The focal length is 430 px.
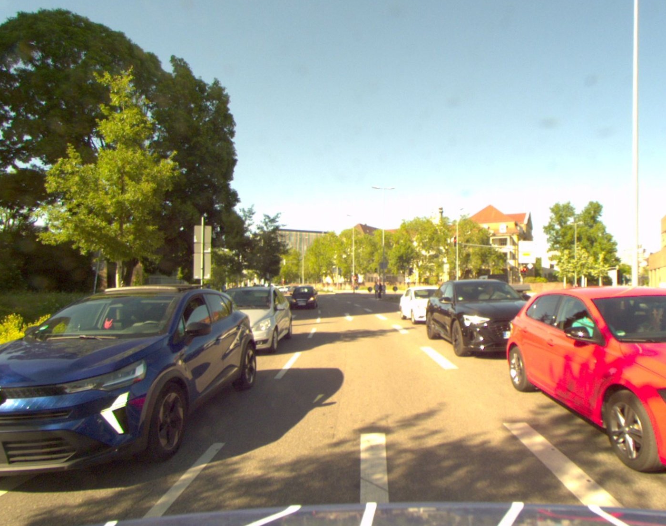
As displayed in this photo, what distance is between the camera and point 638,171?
43.1ft

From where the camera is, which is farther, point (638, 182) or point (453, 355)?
point (638, 182)

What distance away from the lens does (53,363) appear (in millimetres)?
3982

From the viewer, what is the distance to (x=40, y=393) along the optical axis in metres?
3.38

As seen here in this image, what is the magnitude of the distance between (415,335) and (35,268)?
34472mm

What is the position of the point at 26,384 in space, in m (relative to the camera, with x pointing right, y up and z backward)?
(-2.33, -0.95, -3.52)

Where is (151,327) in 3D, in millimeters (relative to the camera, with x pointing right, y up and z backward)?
(-2586, -961, -6486)

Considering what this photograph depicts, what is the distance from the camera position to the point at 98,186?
9881 millimetres

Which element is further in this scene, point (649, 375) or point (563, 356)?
point (563, 356)

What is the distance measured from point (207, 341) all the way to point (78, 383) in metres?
1.91

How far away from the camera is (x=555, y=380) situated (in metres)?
4.34

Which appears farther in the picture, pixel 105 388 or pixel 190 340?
pixel 190 340

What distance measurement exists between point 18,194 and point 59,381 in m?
34.0

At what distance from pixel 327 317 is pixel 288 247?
12029 mm

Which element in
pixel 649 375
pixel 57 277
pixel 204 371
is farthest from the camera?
pixel 57 277

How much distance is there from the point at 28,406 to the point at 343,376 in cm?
526

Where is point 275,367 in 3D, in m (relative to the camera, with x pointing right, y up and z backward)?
(-1.14, -2.19, -9.00)

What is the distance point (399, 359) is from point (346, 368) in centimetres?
140

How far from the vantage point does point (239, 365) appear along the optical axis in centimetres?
618

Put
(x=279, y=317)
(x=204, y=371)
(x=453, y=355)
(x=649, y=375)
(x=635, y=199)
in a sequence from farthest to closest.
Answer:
1. (x=635, y=199)
2. (x=279, y=317)
3. (x=453, y=355)
4. (x=204, y=371)
5. (x=649, y=375)

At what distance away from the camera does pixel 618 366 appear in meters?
3.39

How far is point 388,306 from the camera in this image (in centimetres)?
3000

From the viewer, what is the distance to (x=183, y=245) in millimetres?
29300
